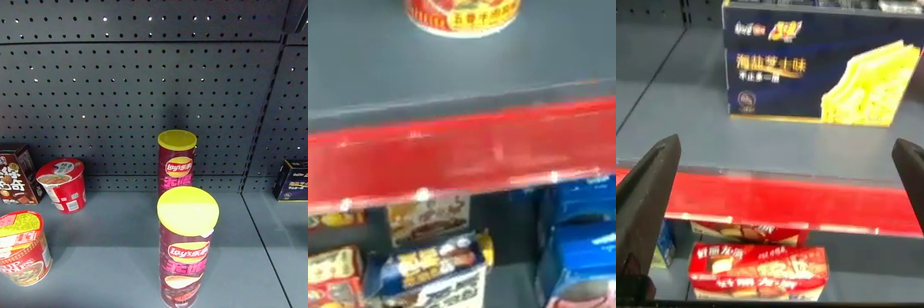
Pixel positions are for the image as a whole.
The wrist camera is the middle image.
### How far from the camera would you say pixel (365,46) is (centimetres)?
~24.5 cm

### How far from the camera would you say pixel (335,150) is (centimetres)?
~20.3 cm

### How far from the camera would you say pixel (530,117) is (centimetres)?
~21.5 cm

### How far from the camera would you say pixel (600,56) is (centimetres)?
~24.0 cm

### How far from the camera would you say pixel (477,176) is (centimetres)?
~22.6 cm

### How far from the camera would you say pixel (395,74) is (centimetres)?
~23.1 cm

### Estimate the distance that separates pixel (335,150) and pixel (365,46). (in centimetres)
~6.9 cm

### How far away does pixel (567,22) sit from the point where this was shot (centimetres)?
~25.9 cm

